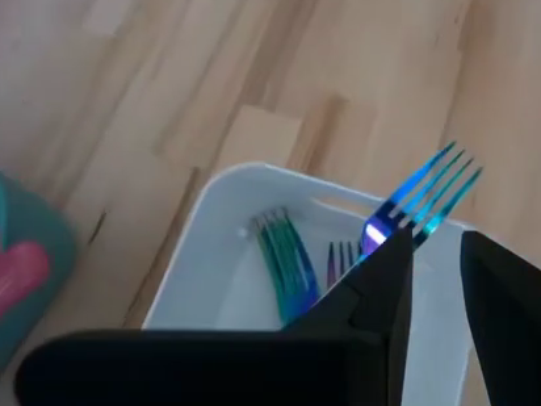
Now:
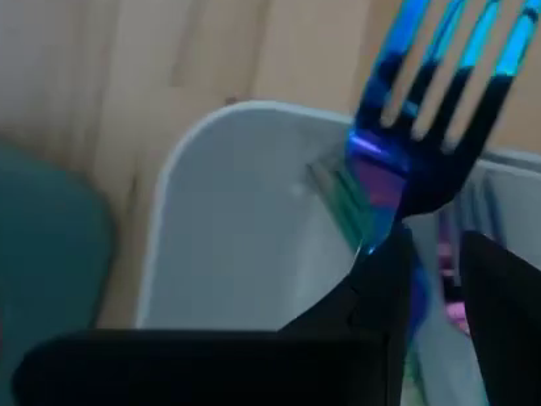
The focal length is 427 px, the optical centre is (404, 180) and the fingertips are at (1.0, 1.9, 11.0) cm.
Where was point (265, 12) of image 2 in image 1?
[232, 120]
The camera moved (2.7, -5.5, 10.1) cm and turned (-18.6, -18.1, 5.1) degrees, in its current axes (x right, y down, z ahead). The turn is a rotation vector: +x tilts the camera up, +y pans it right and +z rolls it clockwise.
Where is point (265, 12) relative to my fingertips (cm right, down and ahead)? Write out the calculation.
In image 1: (232, 120)
Lens distortion: small
Without the rotation = (232, 120) rotated by (18.6, 18.1, -5.1) degrees = (356, -13)
Parallax in x = 356 - 265 = 91 px
Pixels from centre = 356 - 404 = -48 px
Depth = (focal length × move right - pixels from centre × move ahead) / parallax = (427 × 2.7 - (-48) × 10.1) / 91 = (1152.9 - (-484.8)) / 91 = 1637.7 / 91 = 18.0 cm
Right of the camera = (x - centre x) × depth / focal length = (265 - 404) × 18.0 / 427 = -5.9 cm
Down from the camera = (y - centre y) × depth / focal length = (12 - 180) × 18.0 / 427 = -7.1 cm
Offset = (right, down, depth) - fingertips = (-5.9, -7.1, 18.0) - (1.0, 1.9, 11.0) = (-6.9, -9.0, 7.0) cm
Between the fingers? no
